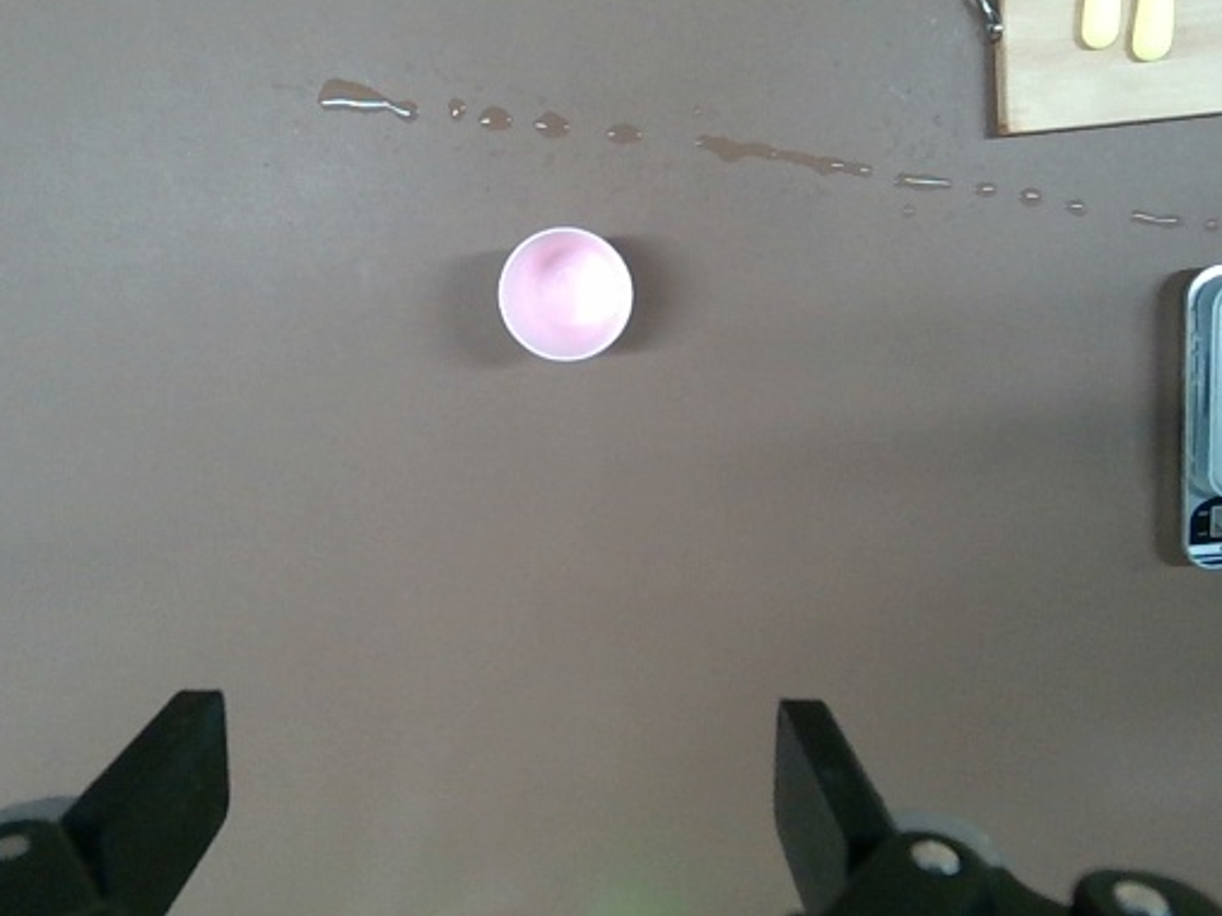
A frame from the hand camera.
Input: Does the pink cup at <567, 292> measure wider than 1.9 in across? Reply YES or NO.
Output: YES
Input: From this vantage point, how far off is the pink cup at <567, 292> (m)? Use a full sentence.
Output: The pink cup at <567, 292> has a depth from the camera of 0.606 m.
